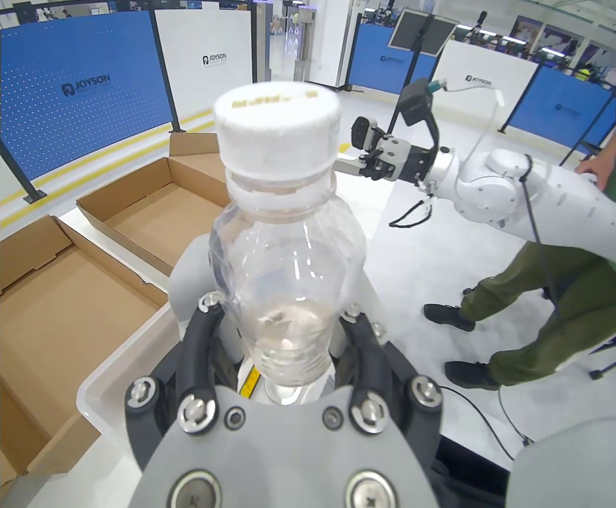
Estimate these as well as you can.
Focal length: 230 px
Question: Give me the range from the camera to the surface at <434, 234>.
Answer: Relative to the camera, the surface at <434, 234> sits at a depth of 1.7 m.

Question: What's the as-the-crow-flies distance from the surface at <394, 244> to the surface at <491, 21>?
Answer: The surface at <491, 21> lies at a distance from the surface at <394, 244> of about 5.1 m.

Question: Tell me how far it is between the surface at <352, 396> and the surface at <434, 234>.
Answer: distance from the surface at <352, 396> to the surface at <434, 234> is roughly 2.0 m

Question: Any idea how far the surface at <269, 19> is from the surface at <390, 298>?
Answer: The vector from the surface at <269, 19> to the surface at <390, 298> has a length of 4.1 m.

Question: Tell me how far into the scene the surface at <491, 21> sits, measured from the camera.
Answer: The distance between the camera and the surface at <491, 21> comes out to 3.4 m.

